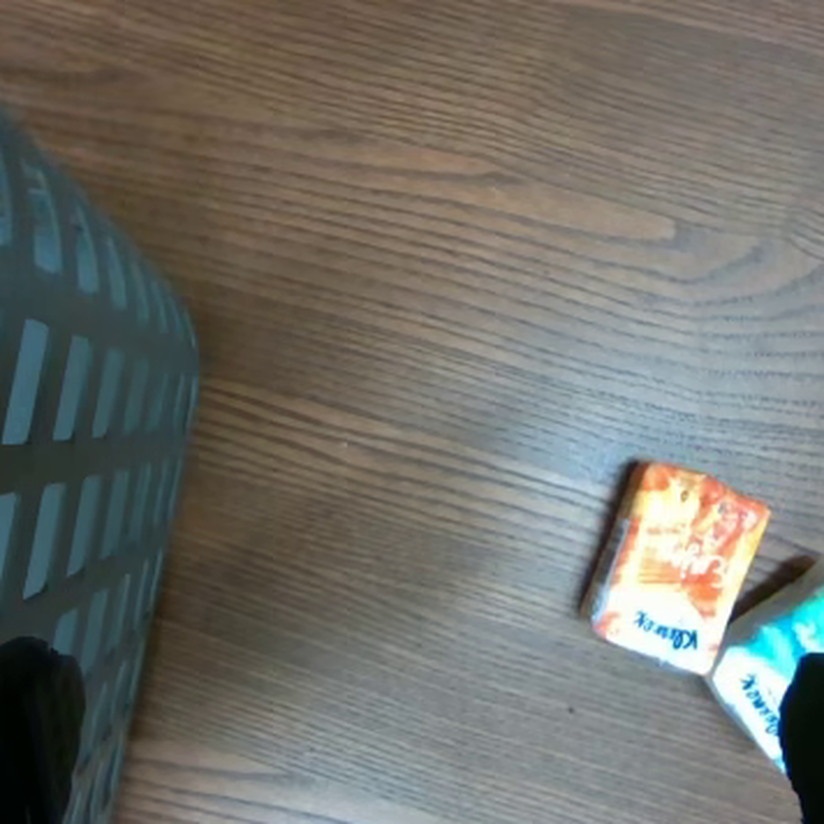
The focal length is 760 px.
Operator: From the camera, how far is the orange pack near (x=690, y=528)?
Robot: Approx. 30.6 cm.
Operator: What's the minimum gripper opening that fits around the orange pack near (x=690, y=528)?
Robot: Approx. 5.4 cm.
